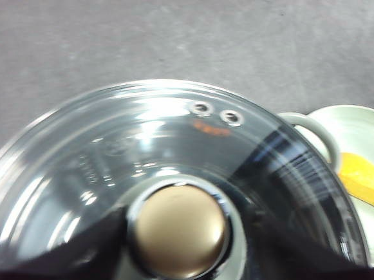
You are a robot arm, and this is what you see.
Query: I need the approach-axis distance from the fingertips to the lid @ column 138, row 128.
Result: 9.5 centimeters along the approach axis.
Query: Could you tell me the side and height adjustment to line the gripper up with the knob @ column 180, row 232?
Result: Go 0.3 centimeters left and 0.2 centimeters down.
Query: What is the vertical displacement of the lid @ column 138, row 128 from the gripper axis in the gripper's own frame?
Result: Shift 1.4 centimeters up to line up.
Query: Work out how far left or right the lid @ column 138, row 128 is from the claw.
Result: My estimate is 3.6 centimeters left.
